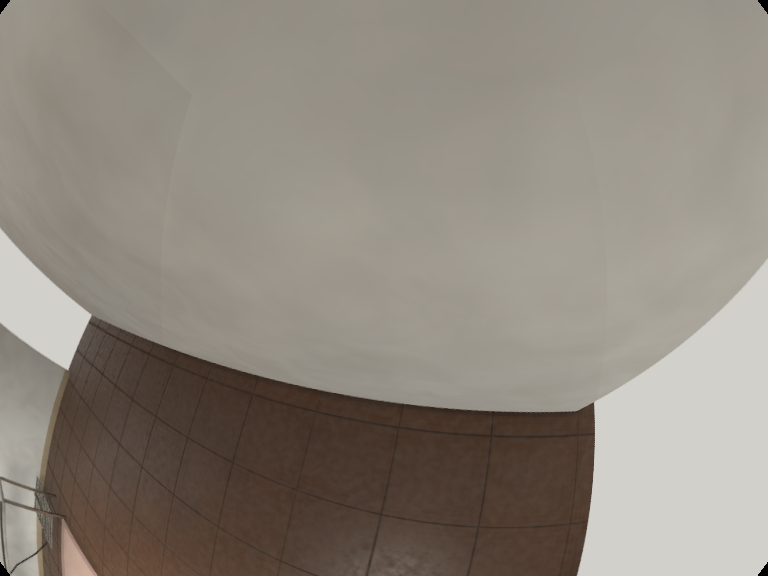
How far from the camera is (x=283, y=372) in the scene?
1.267m

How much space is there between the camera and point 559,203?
26.7 cm

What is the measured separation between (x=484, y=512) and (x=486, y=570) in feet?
1.024

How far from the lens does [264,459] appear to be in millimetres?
1266

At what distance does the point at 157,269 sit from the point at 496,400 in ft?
4.113

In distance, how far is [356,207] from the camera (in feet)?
1.116

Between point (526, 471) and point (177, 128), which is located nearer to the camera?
point (177, 128)

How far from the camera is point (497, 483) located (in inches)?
39.52

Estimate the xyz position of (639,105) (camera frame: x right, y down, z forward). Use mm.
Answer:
(234, -167, 145)

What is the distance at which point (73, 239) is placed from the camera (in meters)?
0.608

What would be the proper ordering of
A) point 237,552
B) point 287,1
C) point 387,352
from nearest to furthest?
point 287,1 → point 387,352 → point 237,552

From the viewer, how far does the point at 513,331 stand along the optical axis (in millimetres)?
524

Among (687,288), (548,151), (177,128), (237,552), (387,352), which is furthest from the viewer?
(237,552)

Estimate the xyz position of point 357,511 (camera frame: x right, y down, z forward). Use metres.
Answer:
(-0.125, 1.054, 1.048)

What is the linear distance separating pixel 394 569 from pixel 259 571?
2.450 feet

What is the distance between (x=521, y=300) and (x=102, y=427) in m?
3.378

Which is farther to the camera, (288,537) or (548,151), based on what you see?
(288,537)

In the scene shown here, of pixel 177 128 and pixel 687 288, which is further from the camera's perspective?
pixel 687 288

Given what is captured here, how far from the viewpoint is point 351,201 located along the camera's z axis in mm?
333

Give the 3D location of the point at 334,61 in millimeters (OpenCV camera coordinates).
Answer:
(-43, -199, 192)

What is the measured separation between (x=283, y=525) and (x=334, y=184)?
158.5 centimetres

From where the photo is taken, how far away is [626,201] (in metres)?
0.232

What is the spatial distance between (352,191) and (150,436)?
2392 mm
